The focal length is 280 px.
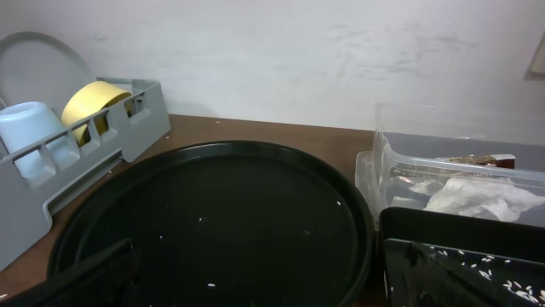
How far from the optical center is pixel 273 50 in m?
0.57

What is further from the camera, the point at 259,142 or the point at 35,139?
the point at 259,142

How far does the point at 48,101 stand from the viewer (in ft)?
1.63

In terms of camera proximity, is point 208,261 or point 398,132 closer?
point 208,261

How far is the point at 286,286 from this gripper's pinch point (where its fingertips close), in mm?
200

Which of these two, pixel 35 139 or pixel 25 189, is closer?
pixel 25 189

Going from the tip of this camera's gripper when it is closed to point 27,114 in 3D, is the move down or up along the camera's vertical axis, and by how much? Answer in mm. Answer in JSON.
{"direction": "up", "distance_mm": 83}

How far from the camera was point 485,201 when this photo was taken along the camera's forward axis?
0.30 m

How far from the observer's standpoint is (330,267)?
289 millimetres

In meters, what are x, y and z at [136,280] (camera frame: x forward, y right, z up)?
(0.094, -0.046, -0.044)

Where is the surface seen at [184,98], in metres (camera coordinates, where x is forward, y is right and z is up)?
(0.662, -0.206, 0.130)

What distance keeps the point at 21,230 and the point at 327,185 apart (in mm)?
380

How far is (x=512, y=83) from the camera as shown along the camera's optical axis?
0.51m

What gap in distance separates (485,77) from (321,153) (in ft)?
1.13

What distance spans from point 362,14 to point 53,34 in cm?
70.6

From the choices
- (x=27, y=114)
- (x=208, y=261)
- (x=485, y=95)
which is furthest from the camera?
(x=485, y=95)

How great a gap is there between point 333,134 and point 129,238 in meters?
0.42

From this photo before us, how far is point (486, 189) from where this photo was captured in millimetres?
287

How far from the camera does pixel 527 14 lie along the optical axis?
1.507 feet

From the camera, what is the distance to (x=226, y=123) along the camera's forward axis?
0.64 metres

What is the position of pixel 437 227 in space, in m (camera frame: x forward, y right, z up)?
(0.309, 0.188, -0.084)

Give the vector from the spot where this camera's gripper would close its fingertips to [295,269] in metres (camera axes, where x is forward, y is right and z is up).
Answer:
(0.192, 0.026, -0.087)

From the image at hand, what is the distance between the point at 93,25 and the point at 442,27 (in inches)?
28.68

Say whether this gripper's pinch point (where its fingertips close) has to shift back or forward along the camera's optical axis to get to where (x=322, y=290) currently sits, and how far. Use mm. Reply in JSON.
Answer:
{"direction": "forward", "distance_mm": 172}

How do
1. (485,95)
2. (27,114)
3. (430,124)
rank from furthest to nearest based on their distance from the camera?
(485,95) > (430,124) > (27,114)

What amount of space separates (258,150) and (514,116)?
1.459 feet

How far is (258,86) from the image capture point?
613 mm
